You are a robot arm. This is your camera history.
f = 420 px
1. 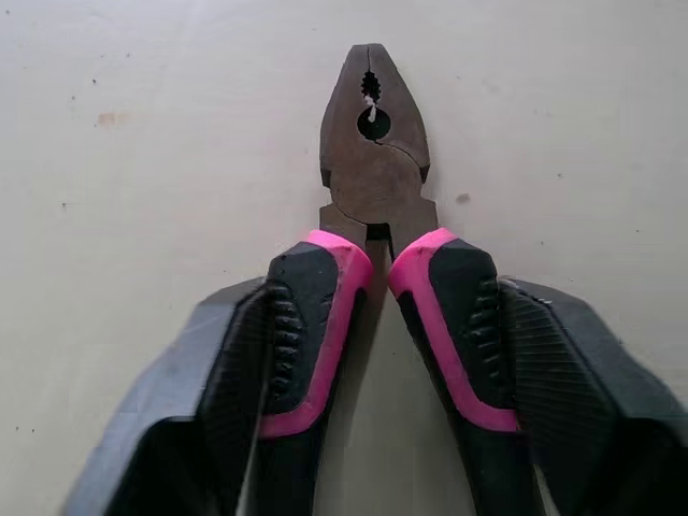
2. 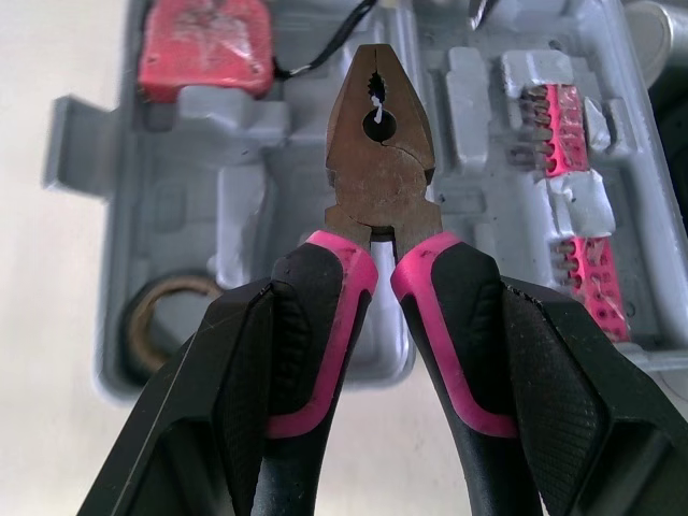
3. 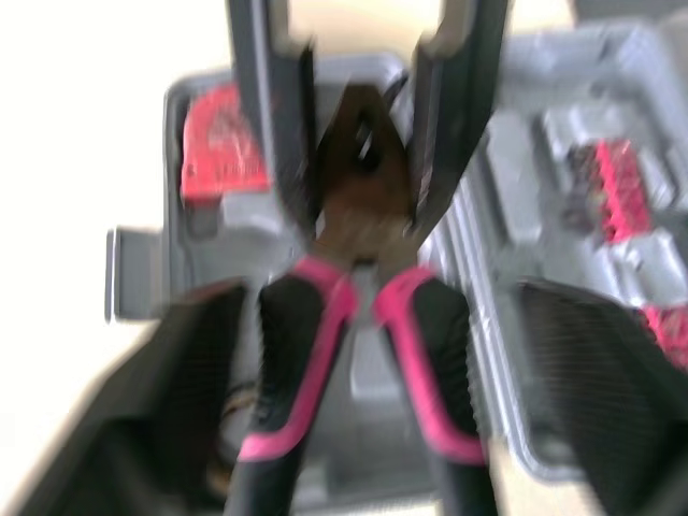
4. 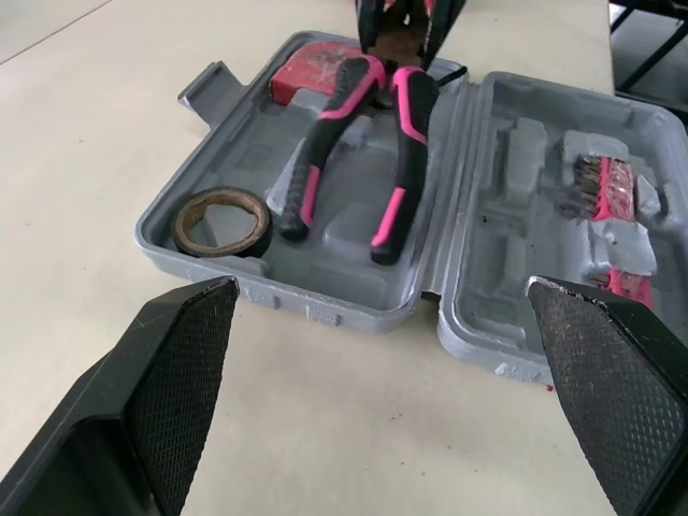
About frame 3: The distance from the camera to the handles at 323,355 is 8.4 centimeters.
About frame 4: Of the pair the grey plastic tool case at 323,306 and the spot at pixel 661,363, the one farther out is the grey plastic tool case at 323,306.
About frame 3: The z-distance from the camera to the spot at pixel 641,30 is 20.5 centimeters.
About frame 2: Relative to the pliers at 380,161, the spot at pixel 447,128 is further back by 8.9 centimeters.
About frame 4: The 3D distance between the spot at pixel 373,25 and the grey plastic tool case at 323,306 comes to 14.4 centimeters.
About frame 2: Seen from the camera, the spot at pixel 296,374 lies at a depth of 8.2 centimeters.
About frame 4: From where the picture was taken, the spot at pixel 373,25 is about 20.8 centimeters away.
